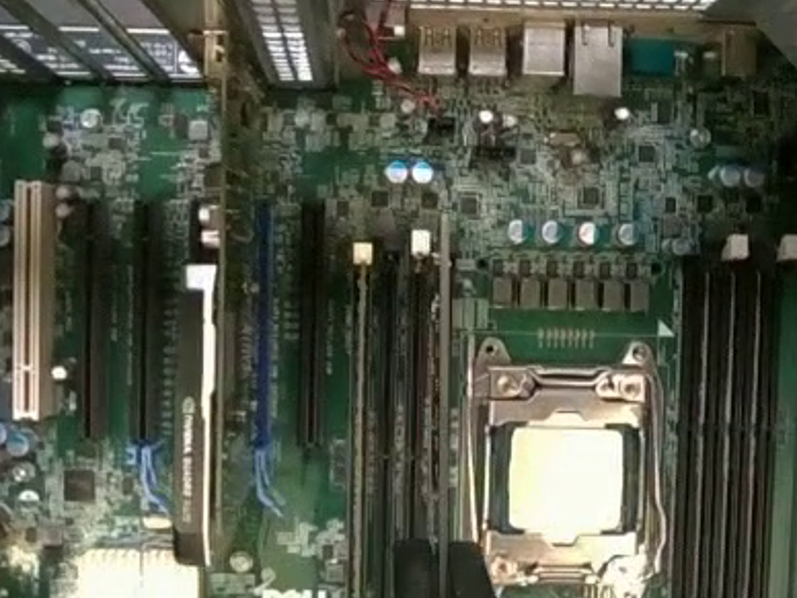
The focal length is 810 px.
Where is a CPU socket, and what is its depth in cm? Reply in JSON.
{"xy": [567, 446], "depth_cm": 30.1}
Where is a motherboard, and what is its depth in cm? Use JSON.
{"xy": [276, 338], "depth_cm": 30.5}
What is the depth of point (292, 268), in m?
0.304
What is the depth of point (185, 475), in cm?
23.6
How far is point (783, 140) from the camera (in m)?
0.307
